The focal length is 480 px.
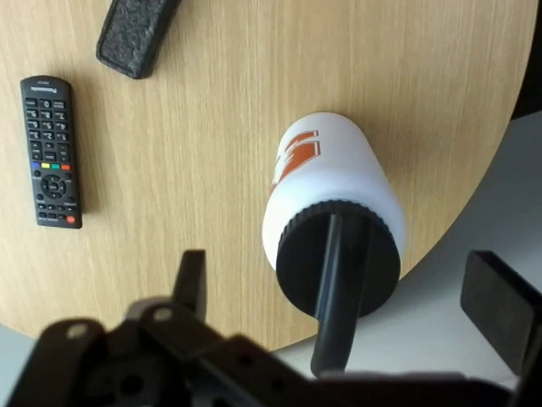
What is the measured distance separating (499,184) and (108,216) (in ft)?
2.169

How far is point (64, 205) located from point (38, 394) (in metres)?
0.441

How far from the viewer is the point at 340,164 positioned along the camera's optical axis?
11.86 inches

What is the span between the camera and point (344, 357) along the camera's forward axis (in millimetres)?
224

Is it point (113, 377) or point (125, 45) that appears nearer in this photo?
point (113, 377)

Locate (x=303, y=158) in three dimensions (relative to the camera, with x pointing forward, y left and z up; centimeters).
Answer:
(32.8, -2.2, 3.1)

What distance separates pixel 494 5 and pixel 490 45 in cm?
3.3

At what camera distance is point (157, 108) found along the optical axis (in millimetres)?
473

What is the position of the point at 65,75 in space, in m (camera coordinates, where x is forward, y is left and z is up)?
(0.469, 0.206, 0.128)

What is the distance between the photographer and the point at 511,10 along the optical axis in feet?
1.400

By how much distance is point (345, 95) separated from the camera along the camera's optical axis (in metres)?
0.458

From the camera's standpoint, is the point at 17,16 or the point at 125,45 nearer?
the point at 125,45

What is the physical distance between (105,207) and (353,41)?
303mm

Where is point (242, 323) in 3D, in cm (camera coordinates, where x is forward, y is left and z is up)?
(55.0, 3.4, -13.9)

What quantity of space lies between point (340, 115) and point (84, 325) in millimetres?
390

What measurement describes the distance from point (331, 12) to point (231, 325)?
1.145ft

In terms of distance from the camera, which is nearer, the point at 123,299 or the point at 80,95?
the point at 80,95

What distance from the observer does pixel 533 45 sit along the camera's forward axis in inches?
43.99

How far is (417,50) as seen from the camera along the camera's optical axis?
44.1 cm

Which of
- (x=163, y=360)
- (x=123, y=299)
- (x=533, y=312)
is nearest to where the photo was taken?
(x=163, y=360)

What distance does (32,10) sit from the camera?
1.485ft

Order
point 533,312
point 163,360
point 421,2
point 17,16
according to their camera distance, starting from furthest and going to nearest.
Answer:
point 17,16 → point 421,2 → point 533,312 → point 163,360

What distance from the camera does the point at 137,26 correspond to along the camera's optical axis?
42.2 centimetres
